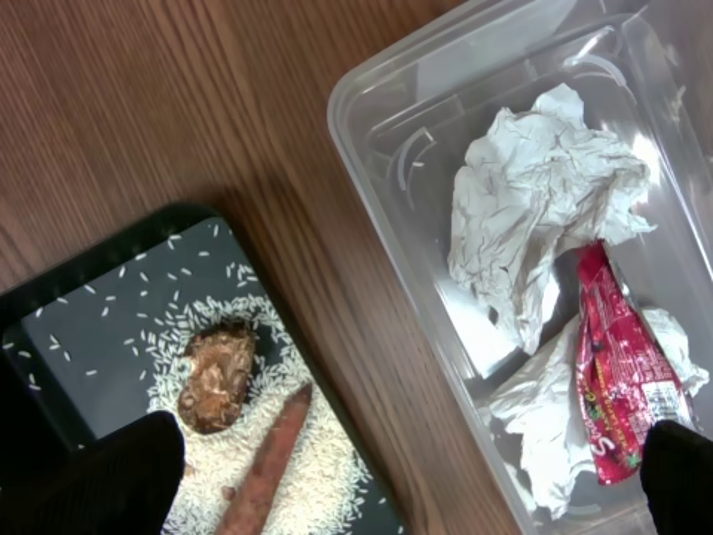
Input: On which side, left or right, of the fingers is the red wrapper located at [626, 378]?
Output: Right
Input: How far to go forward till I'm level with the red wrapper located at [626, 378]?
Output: 146 millimeters
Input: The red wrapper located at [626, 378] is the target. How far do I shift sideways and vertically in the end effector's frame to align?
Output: Right by 120 millimeters, down by 102 millimeters
